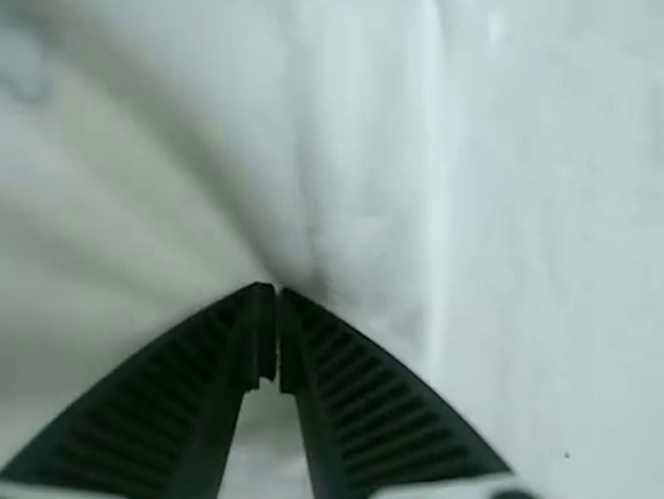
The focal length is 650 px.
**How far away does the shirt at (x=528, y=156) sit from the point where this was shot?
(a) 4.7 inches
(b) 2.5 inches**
a

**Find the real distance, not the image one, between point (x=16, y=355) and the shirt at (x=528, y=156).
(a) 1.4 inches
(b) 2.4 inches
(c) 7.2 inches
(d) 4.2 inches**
d

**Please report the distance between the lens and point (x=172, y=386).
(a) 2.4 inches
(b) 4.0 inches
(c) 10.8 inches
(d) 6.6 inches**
b

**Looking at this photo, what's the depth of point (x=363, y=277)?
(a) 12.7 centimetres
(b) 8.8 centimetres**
a

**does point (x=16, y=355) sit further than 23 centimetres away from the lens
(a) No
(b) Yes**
a

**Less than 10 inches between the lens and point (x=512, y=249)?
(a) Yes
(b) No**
a

